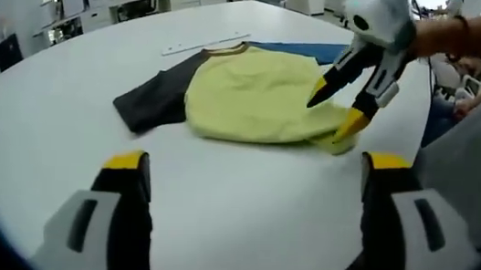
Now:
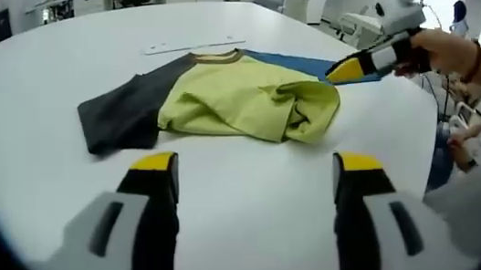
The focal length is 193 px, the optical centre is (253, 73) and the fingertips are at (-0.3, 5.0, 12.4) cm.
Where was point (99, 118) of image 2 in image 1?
[136, 105]
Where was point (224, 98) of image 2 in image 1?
[238, 85]
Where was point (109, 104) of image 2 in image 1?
[142, 94]
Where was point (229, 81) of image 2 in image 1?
[240, 69]
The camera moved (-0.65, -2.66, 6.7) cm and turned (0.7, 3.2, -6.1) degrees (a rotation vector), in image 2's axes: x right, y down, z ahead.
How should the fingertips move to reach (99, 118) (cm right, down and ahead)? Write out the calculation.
In image 1: (136, 105)
Lens distortion: too large to triangulate
Depth ≈ 20.4 cm
Right of the camera ≈ -21.8 cm
Down from the camera ≈ 6.3 cm
From the fingertips = (right, down, depth) - fingertips = (-21.8, 6.3, 20.4) - (-0.3, 5.0, 12.4) = (-21.5, 1.3, 8.0) cm
If I closed now, would that point be between the fingertips? no
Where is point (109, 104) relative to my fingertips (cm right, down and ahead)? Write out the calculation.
In image 1: (142, 94)
Lens distortion: too large to triangulate
Depth ≈ 23.1 cm
Right of the camera ≈ -22.1 cm
Down from the camera ≈ 4.7 cm
From the fingertips = (right, down, depth) - fingertips = (-22.1, 4.7, 23.1) - (-0.3, 5.0, 12.4) = (-21.8, -0.3, 10.7) cm
If I closed now, would that point be between the fingertips? no
